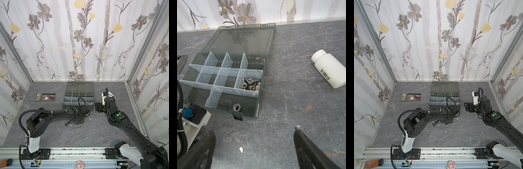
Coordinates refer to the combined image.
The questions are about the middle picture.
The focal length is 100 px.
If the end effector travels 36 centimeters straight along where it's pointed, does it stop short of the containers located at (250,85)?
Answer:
No
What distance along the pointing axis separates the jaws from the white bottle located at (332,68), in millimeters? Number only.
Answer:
180
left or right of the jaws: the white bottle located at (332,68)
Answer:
right
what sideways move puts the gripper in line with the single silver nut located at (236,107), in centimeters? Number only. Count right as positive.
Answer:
-5.3
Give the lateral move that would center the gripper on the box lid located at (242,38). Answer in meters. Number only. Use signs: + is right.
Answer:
-0.052
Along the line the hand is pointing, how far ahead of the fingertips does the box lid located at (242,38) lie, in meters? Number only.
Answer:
0.422
